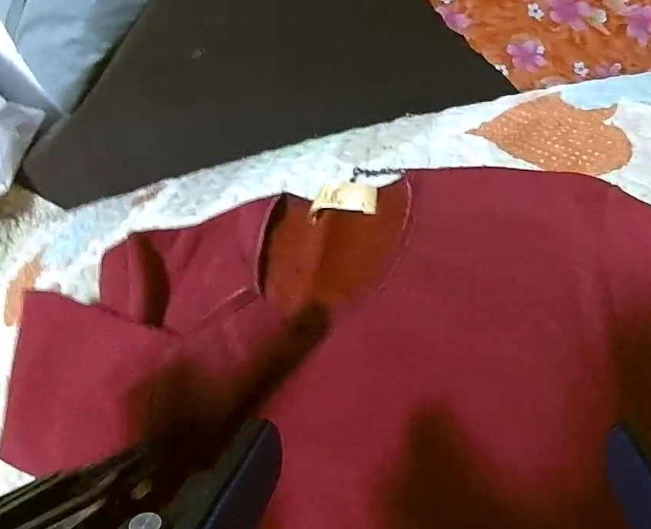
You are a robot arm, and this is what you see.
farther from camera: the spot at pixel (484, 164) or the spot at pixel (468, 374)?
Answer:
The spot at pixel (484, 164).
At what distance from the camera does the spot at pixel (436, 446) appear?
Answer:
About 6.5 in.
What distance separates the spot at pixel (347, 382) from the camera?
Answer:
About 8.0 in.
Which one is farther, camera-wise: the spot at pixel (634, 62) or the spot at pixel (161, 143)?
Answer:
The spot at pixel (161, 143).
